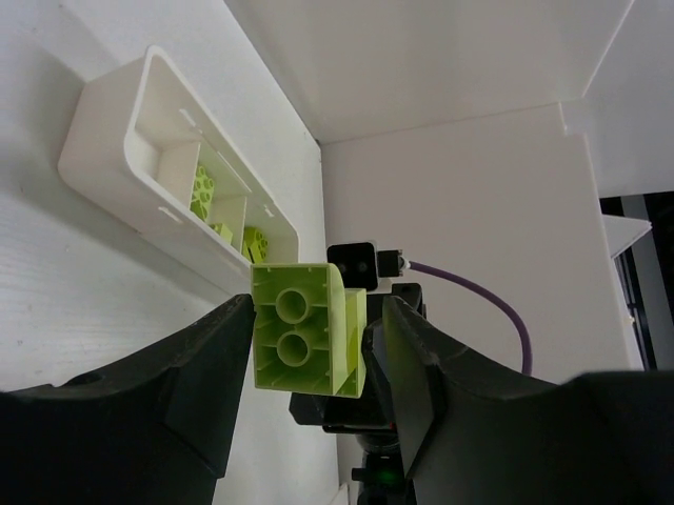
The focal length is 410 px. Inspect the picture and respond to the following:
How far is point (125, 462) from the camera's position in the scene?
6.0cm

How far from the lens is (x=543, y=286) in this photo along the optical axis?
77.4 cm

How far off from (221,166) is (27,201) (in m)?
0.164

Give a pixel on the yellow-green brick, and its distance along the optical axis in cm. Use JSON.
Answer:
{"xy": [302, 327], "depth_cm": 15.2}

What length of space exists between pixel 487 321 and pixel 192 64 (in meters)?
0.655

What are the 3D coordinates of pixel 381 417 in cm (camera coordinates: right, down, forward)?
(2.5, 9.4, 24.4)

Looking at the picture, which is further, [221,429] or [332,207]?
[332,207]

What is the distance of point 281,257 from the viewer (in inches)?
19.48

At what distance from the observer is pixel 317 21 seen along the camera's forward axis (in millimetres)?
584

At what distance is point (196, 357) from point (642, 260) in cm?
399.7

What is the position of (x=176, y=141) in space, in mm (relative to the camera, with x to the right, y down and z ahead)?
(-133, -96, 336)

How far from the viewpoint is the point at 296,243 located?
0.500 meters

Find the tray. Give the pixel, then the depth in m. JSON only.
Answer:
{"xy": [105, 142], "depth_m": 0.233}

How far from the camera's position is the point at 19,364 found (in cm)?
21.8

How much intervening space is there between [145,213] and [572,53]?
732mm

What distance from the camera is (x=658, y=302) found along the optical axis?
316.9 cm

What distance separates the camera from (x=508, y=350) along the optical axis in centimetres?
77.0

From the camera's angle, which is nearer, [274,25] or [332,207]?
[274,25]

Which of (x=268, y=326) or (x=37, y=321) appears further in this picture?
(x=37, y=321)
